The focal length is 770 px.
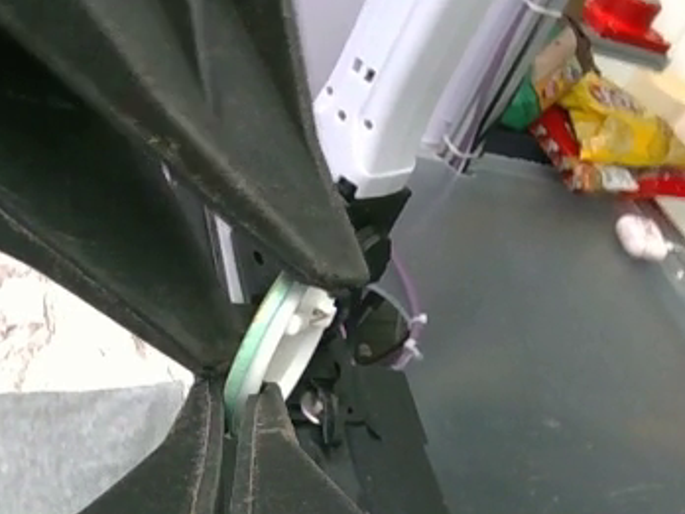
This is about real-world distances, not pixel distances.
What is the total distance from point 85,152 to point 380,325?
460mm

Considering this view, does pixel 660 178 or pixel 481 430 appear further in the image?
pixel 660 178

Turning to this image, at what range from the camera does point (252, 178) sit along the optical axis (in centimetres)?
11.6

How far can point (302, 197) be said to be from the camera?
0.393 ft

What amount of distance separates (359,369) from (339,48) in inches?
14.40

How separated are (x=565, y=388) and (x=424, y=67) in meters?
0.34

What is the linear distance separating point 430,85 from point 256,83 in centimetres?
30.7

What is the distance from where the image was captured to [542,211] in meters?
0.86

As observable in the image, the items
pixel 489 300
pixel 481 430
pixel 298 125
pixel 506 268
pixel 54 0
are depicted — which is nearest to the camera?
pixel 54 0

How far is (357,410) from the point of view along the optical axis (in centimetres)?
52.9

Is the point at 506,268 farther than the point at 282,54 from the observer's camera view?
Yes

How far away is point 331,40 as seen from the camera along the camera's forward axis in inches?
30.70

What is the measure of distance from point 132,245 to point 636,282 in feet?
2.48

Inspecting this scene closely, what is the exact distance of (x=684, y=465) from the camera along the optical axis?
629mm

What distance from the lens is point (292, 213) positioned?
11.9cm

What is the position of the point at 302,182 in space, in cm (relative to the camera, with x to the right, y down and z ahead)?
(-0.6, -1.1, 12.0)

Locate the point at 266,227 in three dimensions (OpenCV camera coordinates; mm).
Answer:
(-12, -4, 118)

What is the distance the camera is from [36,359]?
0.46 meters

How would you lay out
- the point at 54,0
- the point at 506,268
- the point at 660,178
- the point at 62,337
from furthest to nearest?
1. the point at 660,178
2. the point at 506,268
3. the point at 62,337
4. the point at 54,0

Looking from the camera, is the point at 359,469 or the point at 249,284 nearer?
the point at 359,469

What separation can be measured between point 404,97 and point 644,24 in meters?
1.07

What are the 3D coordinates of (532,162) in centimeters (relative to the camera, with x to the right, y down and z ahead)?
(21.7, -10.8, 92.1)

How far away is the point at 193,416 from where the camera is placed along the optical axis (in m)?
0.12
